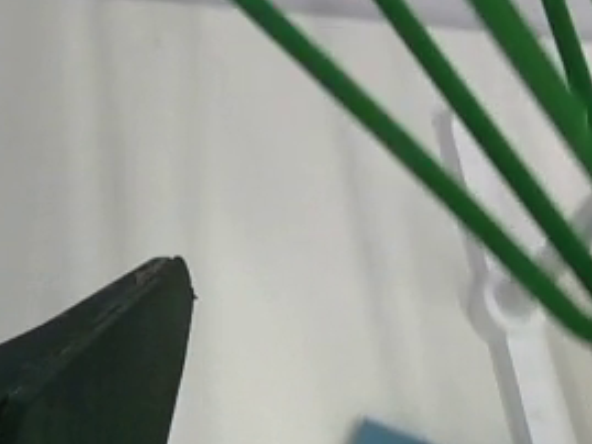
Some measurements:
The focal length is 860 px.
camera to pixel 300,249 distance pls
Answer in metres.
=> roughly 0.662 m
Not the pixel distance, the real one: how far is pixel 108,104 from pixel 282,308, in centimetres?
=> roughly 21.1 cm
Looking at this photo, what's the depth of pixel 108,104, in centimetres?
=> roughly 68.2 cm
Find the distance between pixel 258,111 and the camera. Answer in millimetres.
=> roughly 716 mm
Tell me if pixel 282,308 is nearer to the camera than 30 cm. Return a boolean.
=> false
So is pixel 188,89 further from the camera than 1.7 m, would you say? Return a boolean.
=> false
